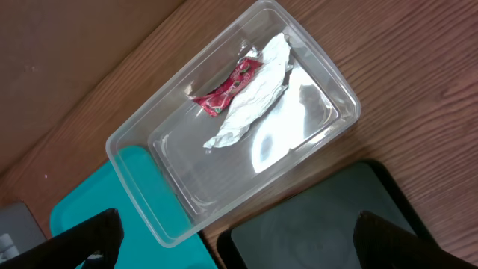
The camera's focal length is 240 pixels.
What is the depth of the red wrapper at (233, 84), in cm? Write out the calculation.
Real size ≈ 11.8 cm
Opposite edges: (203, 108), (261, 63)
Apparent size = √((261 − 203)² + (108 − 63)²) = 73 px
Distance = focal length × real size ÷ apparent size = 240 × 11.8 ÷ 73 = 38.8 cm
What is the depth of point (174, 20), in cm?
45.2
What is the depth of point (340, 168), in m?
0.363
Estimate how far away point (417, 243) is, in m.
0.066
